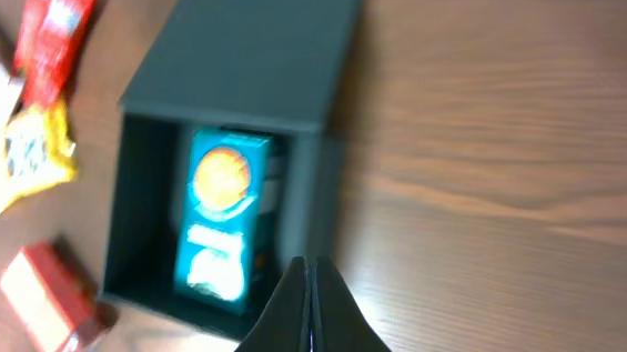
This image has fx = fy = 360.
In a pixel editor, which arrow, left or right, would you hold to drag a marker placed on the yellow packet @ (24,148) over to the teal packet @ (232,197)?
right
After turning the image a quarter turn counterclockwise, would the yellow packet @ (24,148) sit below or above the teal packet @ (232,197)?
below
